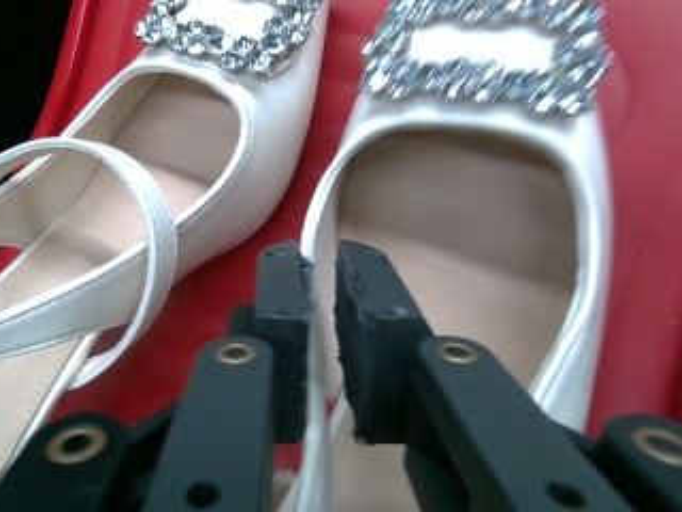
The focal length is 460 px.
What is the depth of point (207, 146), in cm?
17.4
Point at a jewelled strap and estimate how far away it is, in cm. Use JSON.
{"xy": [252, 56], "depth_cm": 14.0}
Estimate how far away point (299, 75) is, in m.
0.151
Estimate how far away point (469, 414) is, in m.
0.059
